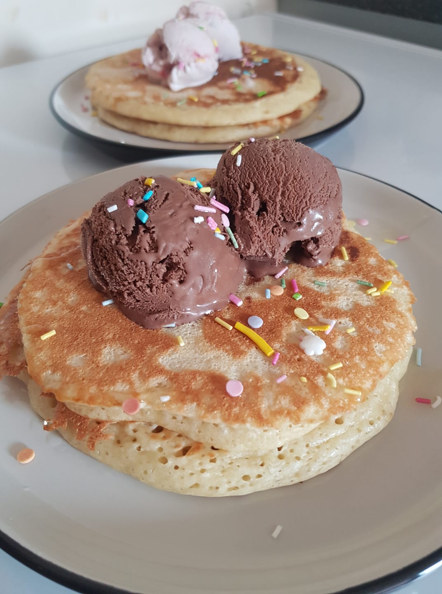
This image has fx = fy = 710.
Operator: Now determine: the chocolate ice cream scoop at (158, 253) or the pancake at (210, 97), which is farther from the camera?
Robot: pancake
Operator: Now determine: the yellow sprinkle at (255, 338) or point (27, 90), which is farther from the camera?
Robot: point (27, 90)
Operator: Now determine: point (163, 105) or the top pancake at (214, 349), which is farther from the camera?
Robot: point (163, 105)
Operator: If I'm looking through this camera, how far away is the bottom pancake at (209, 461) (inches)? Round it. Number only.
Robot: 10
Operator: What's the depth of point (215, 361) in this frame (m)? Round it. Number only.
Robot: 0.26
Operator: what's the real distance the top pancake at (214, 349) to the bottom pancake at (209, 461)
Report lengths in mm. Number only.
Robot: 41
